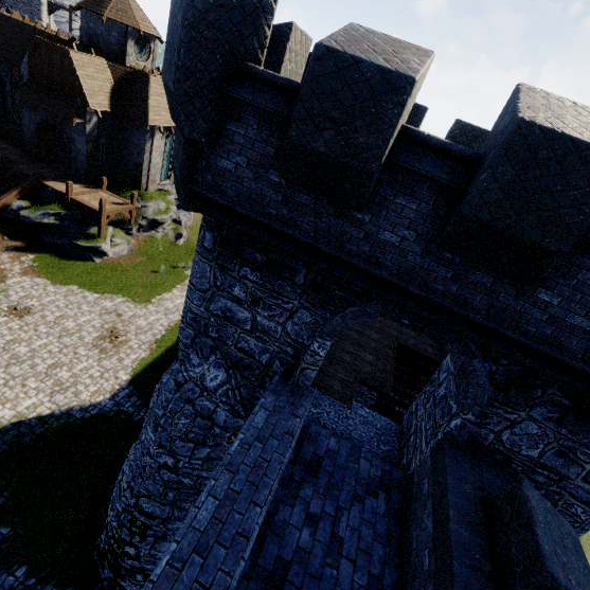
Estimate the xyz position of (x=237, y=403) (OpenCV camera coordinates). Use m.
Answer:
(-1.40, 2.64, 8.50)

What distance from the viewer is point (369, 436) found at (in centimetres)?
906

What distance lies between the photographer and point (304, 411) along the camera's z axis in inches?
280

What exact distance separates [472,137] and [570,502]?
39.1ft

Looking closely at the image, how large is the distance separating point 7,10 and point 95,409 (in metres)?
38.3

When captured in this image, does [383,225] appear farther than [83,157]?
No

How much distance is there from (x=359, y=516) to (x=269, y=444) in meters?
2.43

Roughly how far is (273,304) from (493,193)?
4418mm

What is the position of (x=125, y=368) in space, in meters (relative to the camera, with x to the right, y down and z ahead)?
(-9.51, 4.06, 19.45)

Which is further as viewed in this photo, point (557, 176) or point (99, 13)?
point (99, 13)

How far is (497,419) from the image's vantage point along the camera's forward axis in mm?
6488

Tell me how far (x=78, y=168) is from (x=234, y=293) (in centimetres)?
2731

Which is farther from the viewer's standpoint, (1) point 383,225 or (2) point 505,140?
(1) point 383,225

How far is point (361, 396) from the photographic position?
683 inches

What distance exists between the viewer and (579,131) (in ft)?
12.3

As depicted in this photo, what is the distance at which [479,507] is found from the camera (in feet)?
18.9

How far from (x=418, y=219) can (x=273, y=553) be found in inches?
232

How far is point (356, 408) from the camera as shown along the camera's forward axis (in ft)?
32.1

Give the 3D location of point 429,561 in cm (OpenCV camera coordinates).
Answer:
(212, 418, 547)

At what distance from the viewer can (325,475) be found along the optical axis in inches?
286

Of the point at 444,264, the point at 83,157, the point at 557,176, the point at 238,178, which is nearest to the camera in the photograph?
the point at 557,176

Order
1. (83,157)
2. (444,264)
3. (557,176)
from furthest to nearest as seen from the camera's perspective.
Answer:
(83,157) → (444,264) → (557,176)

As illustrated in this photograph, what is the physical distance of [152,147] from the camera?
28.2 metres
